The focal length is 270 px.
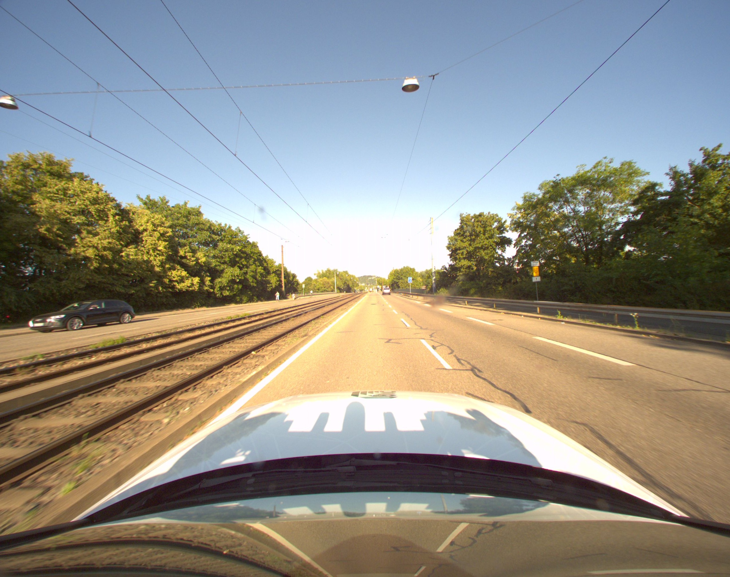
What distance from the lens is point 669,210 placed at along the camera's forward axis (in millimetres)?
14694

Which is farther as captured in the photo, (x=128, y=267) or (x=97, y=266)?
(x=128, y=267)

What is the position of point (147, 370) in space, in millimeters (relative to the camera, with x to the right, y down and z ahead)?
(-4431, 1634, 5435)

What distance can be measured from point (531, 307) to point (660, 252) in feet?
20.4

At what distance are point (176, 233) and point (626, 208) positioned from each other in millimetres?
45445

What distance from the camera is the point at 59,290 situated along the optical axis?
19.1m

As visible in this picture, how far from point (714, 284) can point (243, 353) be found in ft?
53.6

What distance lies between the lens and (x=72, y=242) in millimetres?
19834

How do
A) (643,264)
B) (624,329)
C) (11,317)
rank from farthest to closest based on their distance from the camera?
1. (11,317)
2. (643,264)
3. (624,329)

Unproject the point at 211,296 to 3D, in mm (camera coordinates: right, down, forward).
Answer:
(-20893, 1270, 35878)

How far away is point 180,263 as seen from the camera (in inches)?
1227

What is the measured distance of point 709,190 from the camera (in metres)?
13.7

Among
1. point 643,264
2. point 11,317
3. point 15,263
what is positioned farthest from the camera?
point 15,263

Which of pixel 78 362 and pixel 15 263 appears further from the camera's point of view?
pixel 15 263

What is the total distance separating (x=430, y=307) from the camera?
21264 millimetres

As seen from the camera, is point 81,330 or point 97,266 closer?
point 81,330

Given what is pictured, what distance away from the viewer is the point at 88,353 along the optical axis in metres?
7.22

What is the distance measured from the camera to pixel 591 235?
18748 millimetres

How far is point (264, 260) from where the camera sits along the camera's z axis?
5286cm

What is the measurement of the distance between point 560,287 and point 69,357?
21516 mm

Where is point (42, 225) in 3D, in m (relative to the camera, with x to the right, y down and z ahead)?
(-21.99, -4.08, 18.33)

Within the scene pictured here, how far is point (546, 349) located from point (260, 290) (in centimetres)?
4722

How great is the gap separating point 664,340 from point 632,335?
742mm
